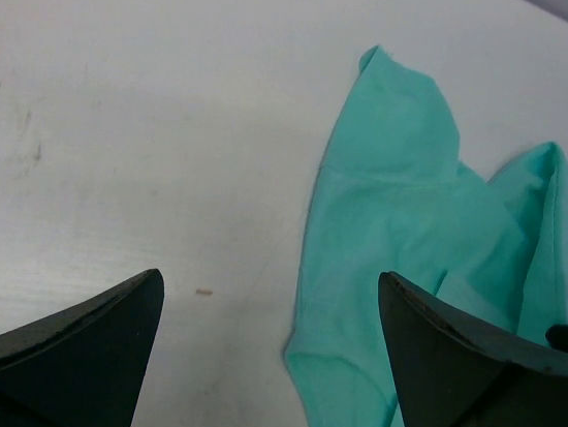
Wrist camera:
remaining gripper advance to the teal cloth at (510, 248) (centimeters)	13.9
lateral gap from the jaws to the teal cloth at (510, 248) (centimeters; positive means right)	20.5
